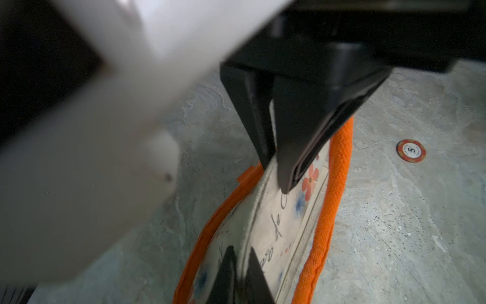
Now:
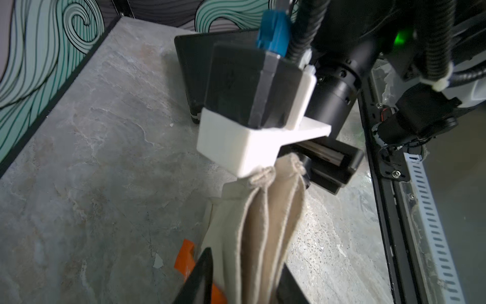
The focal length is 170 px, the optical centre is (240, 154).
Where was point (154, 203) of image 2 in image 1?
[229, 158]
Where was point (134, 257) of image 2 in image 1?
[211, 199]
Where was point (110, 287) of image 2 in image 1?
[194, 217]
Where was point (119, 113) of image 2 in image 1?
[204, 83]
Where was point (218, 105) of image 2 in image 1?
moved
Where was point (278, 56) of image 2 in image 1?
moved
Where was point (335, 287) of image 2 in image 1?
[423, 281]
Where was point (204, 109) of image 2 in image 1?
moved
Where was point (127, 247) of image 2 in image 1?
[207, 190]
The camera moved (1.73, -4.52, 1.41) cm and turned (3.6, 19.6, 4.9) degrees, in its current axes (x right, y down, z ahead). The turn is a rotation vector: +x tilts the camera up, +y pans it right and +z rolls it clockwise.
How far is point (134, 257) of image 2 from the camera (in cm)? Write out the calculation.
Same point in image 1: (211, 199)
Lens distortion: small, but non-square pixels can throw off triangulation
Estimated depth ≈ 27.5 cm
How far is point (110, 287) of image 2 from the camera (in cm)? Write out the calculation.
Same point in image 1: (194, 217)
Lens distortion: small, but non-square pixels can throw off triangulation
Estimated depth ≈ 25.8 cm
